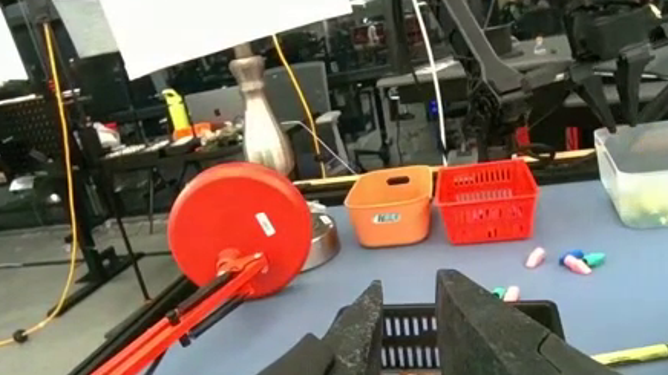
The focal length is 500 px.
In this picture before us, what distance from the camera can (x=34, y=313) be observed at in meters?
2.615

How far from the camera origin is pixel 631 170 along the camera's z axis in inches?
25.97

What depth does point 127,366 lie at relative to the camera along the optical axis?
0.359 m

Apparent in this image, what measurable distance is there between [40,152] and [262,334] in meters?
2.082

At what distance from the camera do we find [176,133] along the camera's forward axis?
7.219 ft

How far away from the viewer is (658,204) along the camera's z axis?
0.501 m

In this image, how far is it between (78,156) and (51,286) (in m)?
1.124

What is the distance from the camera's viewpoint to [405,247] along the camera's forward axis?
1.943 ft

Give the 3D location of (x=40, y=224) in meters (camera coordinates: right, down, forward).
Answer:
(-2.167, 0.275, 3.729)

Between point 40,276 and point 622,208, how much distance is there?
134.94 inches

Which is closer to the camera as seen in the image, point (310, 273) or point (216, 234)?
point (216, 234)

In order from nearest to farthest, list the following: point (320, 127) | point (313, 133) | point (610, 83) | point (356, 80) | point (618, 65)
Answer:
point (618, 65) < point (610, 83) < point (313, 133) < point (320, 127) < point (356, 80)

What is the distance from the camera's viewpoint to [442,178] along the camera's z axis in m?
0.648

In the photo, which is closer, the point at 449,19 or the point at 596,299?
the point at 596,299

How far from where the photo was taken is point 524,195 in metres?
0.585

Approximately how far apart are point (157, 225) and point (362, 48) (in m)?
1.879

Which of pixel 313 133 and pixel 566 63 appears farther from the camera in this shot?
pixel 313 133

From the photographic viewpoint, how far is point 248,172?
494 millimetres

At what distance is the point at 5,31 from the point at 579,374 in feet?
11.474

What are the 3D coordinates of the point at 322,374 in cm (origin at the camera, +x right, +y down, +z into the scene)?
(-0.1, 2.4, 6.2)

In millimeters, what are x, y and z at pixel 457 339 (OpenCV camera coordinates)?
(21, 26, 82)

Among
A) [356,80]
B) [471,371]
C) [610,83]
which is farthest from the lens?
[356,80]

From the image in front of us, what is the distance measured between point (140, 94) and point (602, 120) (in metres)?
2.371
